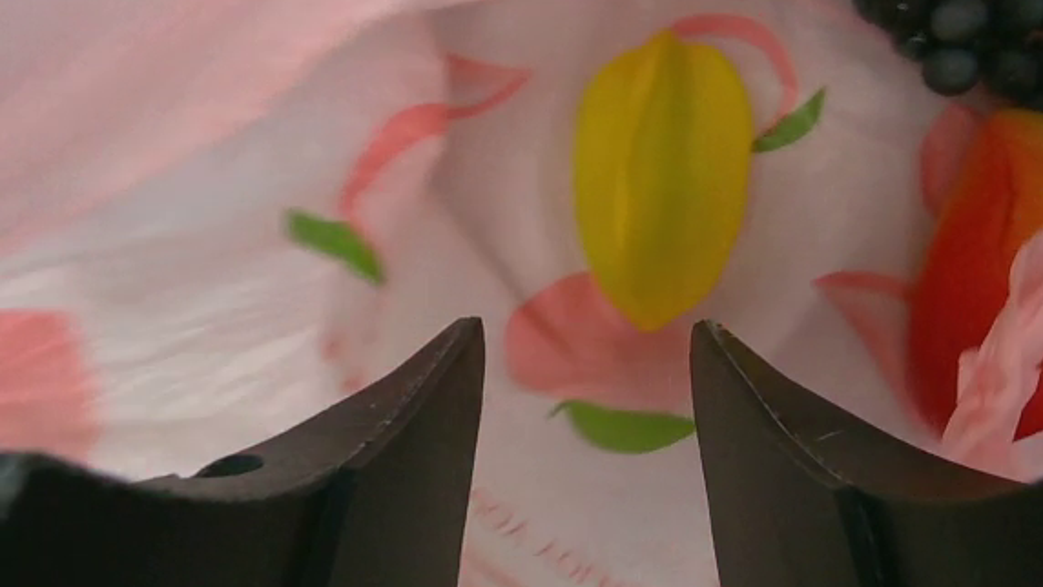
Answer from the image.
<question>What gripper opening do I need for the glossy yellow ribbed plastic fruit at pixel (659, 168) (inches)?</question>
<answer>roughly 2.3 inches</answer>
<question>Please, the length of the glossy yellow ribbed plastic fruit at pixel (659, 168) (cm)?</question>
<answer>roughly 9.9 centimetres</answer>
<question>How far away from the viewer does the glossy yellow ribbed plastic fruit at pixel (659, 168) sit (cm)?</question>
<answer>roughly 22.4 centimetres</answer>
